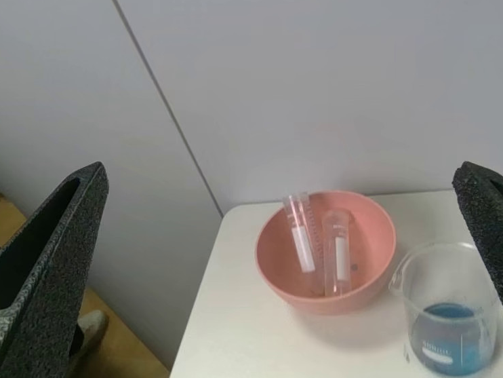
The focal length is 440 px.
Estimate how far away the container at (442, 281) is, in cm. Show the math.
Real span: about 12.2 cm
Edges: (427, 244), (472, 372)
Span in pixels = sqrt((472 - 427)^2 + (372 - 244)^2) = 136 px
Depth = focal length * real span / span in pixels = 440 * 12.2 / 136 = 39.5 cm
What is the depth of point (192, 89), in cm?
52.4
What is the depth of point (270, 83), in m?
0.499
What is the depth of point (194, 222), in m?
0.711
